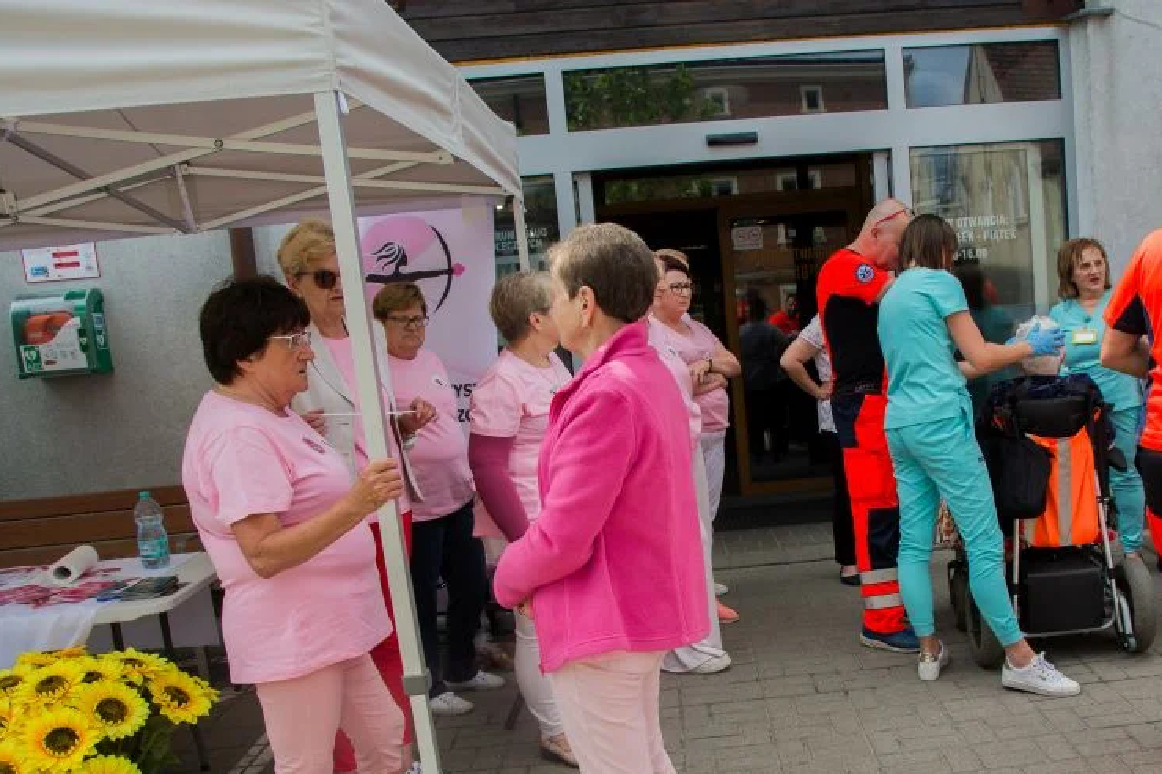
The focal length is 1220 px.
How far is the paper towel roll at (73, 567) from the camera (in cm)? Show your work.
Endpoints: (52, 581), (97, 550)
True size ≈ 20.3 cm
Size in the image = √((97 − 52)² + (581 − 550)²) = 55 px
Distance from the camera = focal length × true size ÷ size in the image = 1220 × 20.3 ÷ 55 = 450.3 cm
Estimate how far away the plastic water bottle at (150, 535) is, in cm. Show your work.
Endpoints: (146, 490), (156, 571)
True size ≈ 31.5 cm
Size in the image = √((156 − 146)² + (571 − 490)²) = 82 px
Distance from the camera = focal length × true size ÷ size in the image = 1220 × 31.5 ÷ 82 = 468.7 cm
